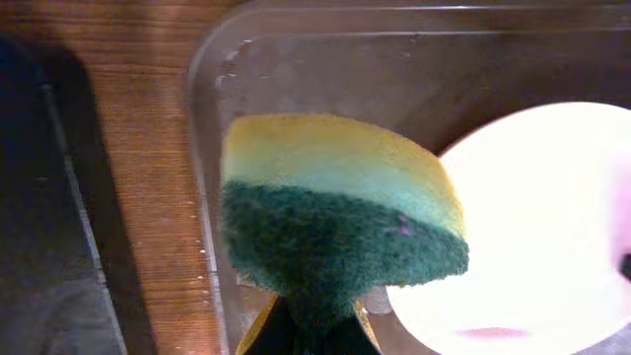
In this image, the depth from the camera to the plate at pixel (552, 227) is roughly 21.5 cm.
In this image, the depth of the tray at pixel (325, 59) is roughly 18.0 cm.
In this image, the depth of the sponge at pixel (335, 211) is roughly 6.8 cm.
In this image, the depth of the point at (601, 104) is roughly 18.0 cm.
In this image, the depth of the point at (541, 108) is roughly 18.3 cm.
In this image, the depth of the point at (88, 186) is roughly 20.2 cm.
